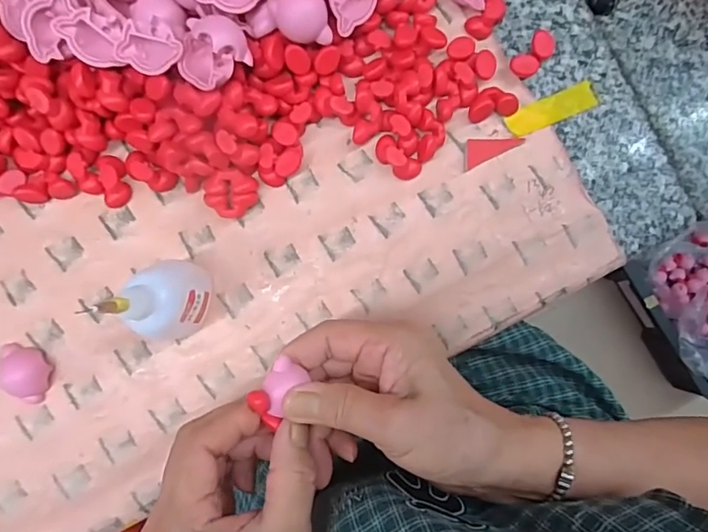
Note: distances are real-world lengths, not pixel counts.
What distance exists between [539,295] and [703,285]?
90.8 centimetres

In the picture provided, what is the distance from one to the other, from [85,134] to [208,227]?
8.5cm

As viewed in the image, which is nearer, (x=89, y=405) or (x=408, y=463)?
(x=408, y=463)

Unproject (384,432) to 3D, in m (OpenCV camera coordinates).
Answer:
(0.015, 0.079, 0.240)

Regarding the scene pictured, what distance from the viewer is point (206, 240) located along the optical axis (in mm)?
324

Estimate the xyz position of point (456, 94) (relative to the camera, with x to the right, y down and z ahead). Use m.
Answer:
(0.064, -0.104, 0.314)

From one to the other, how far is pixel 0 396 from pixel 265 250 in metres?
0.180

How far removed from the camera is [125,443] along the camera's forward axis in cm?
32.1

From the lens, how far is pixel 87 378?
32.3 cm

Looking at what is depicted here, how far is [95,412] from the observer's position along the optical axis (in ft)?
1.058

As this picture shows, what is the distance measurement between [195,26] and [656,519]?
0.324 m

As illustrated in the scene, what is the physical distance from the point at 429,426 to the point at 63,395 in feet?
0.753

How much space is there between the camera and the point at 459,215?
1.045 feet

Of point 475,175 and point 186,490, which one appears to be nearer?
point 186,490

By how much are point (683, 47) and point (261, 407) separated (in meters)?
0.353

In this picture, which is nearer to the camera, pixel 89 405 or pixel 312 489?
pixel 312 489

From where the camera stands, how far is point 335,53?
0.309 metres

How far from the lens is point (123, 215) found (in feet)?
1.078

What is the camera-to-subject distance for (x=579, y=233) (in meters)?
0.318

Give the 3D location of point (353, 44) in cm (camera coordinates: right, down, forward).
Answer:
(0.1, -13.4, 31.9)

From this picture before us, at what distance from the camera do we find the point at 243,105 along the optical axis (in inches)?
12.06
